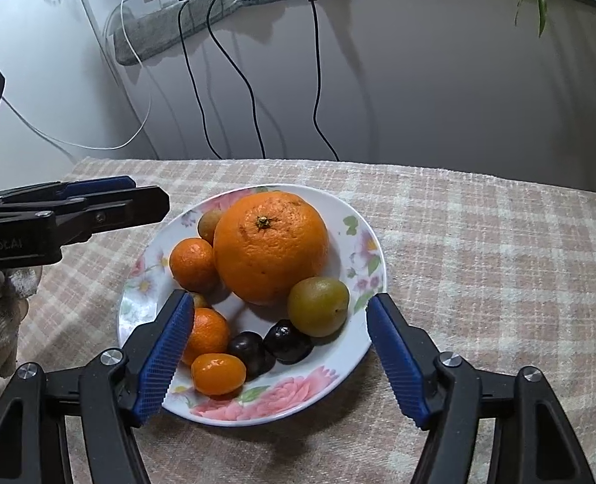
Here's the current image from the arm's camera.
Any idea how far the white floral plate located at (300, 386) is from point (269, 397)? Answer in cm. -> The real-world distance between the white floral plate located at (300, 386) and point (269, 397) is approximately 1.7 cm.
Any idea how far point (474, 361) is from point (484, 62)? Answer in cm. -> The real-world distance between point (474, 361) and point (484, 62) is approximately 35.8 cm.
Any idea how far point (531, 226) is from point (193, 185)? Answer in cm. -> The real-world distance between point (531, 226) and point (193, 185) is approximately 33.3 cm.
